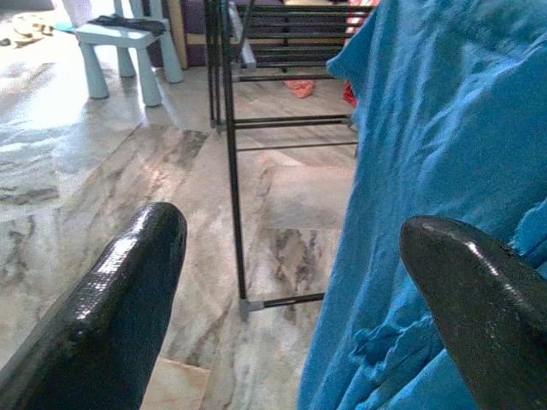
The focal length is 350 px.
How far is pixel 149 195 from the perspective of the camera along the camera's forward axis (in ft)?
3.483

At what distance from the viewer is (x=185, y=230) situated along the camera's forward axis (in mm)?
100

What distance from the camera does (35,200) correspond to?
101.9 centimetres

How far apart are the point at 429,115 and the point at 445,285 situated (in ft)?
0.655

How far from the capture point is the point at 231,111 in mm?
611

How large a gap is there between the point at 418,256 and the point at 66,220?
1.081 m

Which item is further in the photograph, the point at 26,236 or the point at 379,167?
the point at 26,236

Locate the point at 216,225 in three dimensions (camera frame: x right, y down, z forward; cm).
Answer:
(-16.8, 5.7, 99.3)

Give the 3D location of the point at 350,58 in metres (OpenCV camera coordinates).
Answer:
(0.075, -0.145, 0.336)

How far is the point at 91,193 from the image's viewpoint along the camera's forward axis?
1.052 m

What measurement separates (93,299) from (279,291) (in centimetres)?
81.9

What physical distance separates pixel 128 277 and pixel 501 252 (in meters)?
0.075

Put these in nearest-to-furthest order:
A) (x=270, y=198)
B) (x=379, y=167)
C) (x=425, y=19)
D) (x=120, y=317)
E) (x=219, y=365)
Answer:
(x=120, y=317)
(x=425, y=19)
(x=379, y=167)
(x=219, y=365)
(x=270, y=198)

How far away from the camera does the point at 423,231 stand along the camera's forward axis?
0.089 metres

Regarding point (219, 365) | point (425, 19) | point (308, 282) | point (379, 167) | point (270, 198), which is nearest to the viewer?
point (425, 19)

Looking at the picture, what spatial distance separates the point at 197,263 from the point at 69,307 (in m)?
0.865

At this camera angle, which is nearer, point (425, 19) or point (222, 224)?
point (425, 19)

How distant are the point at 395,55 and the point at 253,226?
2.472ft

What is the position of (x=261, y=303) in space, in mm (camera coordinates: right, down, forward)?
(-31, 226, 787)

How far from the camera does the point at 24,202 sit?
39.80 inches

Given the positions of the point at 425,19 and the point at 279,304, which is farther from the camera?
the point at 279,304

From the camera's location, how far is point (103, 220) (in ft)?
3.204

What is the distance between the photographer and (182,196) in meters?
1.065
